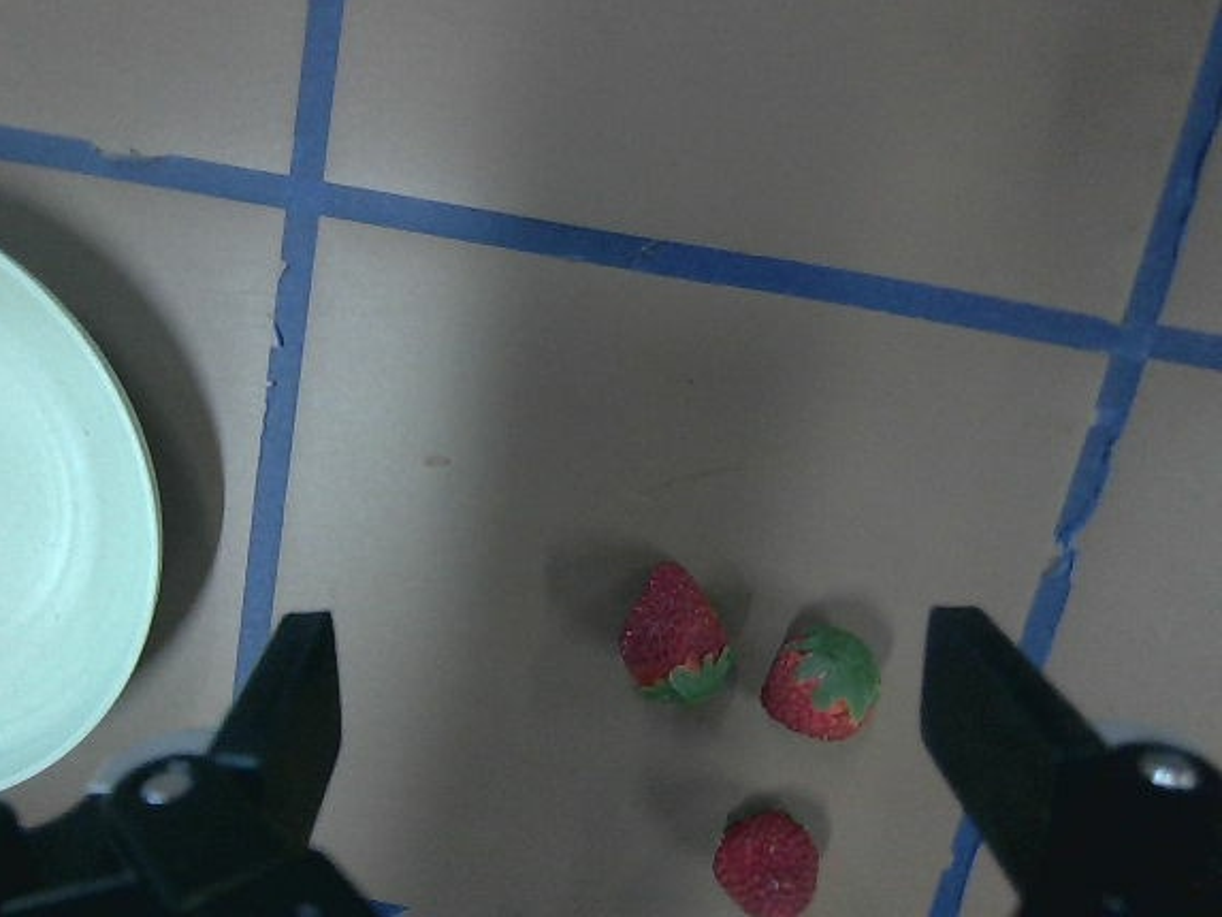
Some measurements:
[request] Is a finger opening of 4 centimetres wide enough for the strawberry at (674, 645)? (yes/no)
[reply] yes
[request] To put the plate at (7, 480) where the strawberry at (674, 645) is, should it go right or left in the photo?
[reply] right
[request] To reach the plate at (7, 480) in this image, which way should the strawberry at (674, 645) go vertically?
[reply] up
